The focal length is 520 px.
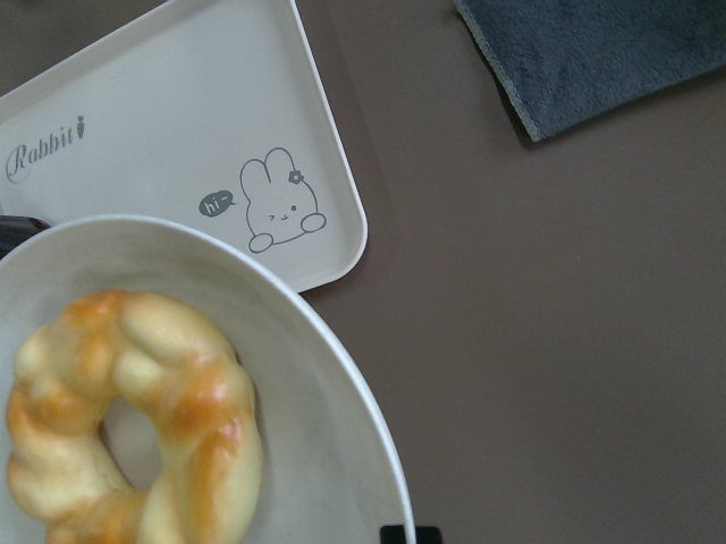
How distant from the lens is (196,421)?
0.167 m

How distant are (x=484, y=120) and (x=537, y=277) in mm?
102

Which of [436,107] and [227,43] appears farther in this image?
[227,43]

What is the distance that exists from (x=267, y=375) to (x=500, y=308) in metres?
0.190

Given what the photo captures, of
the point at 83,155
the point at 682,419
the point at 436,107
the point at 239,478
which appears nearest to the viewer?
the point at 239,478

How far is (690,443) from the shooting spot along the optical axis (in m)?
0.291

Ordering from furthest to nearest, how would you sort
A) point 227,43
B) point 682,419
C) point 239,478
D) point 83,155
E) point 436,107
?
point 83,155 > point 227,43 > point 436,107 > point 682,419 > point 239,478

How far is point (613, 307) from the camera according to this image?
30.3cm

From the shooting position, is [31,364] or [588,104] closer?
[31,364]

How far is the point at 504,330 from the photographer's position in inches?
12.87

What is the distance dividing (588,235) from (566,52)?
0.356 feet

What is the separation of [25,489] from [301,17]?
321mm

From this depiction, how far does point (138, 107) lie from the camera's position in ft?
1.313

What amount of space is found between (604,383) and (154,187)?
33.6 cm

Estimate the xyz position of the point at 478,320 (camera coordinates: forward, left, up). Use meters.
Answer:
(0.332, -0.072, -0.032)

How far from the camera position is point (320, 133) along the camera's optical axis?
350 millimetres

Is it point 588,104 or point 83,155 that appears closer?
point 588,104

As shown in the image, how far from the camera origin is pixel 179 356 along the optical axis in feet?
0.565

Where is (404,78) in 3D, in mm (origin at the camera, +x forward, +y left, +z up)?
(340, -26, 124)

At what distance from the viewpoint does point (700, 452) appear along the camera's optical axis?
28.9cm

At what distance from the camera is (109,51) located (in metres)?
0.404

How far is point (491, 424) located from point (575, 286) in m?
0.100

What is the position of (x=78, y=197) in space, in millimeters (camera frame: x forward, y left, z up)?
(416, 227, 58)
